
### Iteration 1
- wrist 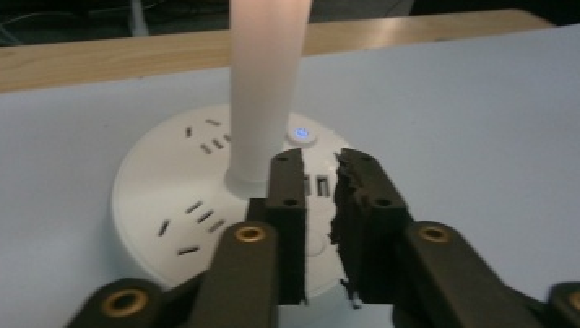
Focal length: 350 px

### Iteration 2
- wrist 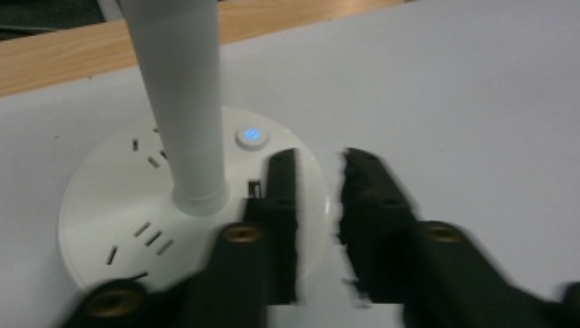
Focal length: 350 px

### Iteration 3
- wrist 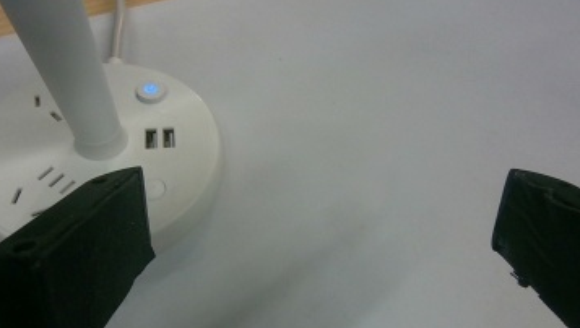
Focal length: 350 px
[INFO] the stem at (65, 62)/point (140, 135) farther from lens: point (140, 135)
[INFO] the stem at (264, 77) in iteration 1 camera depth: 11 centimeters
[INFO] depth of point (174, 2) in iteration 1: 162 centimeters
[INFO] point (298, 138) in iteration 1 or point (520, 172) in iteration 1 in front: point (298, 138) in iteration 1
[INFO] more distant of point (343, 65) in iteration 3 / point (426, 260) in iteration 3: point (343, 65) in iteration 3
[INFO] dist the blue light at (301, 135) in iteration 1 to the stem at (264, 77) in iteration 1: 7 centimeters
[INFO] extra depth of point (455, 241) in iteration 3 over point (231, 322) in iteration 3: 5 centimeters
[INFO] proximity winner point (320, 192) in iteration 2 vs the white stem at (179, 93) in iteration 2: the white stem at (179, 93) in iteration 2
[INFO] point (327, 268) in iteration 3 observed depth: 19 centimeters
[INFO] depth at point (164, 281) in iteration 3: 17 centimeters
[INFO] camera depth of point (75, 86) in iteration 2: 23 centimeters
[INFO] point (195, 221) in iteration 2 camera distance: 15 centimeters
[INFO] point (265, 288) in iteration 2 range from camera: 6 centimeters
